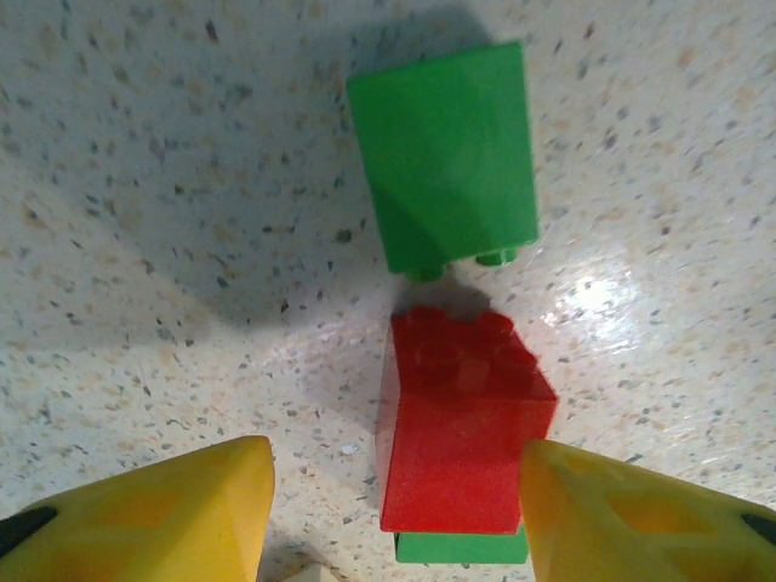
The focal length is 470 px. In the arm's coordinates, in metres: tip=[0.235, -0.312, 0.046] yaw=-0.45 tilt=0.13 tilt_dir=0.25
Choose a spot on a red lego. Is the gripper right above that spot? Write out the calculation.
Red lego: pixel (467, 397)
Where the gripper would land: (393, 455)
Offset right in the picture ≈ 0.014 m
Offset up in the picture ≈ 0.014 m
Picture right, in the arm's axes = (cos(yaw), sin(yaw)) = (cos(-0.45), sin(-0.45)) = (0.900, -0.435)
Picture up, in the arm's axes = (-sin(yaw), cos(yaw)) = (0.435, 0.900)
Move = offset right · picture right + offset up · picture up = 0.014 · (0.900, -0.435) + 0.014 · (0.435, 0.900) = (0.019, 0.007) m
Goal = tip + move = (0.235, -0.312) + (0.019, 0.007) = (0.254, -0.305) m
Length of the move = √(0.019² + 0.007²) = 0.02025 m
Lined up (within 0.02 m)? 0.02025 ≥ 0.02, so no
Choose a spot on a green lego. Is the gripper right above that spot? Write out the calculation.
Green lego: pixel (443, 130)
Where the gripper would land: (393, 455)
Offset right in the picture ≈ 0.010 m
Offset up in the picture ≈ 0.062 m
Picture right, in the arm's axes = (cos(yaw), sin(yaw)) = (cos(-0.45), sin(-0.45)) = (0.900, -0.435)
Picture up, in the arm's axes = (-sin(yaw), cos(yaw)) = (0.435, 0.900)
Move = offset right · picture right + offset up · picture up = 0.010 · (0.900, -0.435) + 0.062 · (0.435, 0.900) = (0.036, 0.051) m
Goal = tip + move = (0.235, -0.312) + (0.036, 0.051) = (0.271, -0.261) m
Length of the move = √(0.036² + 0.051²) = 0.062 m
Lined up (within 0.02 m)? 0.062 ≥ 0.02, so no
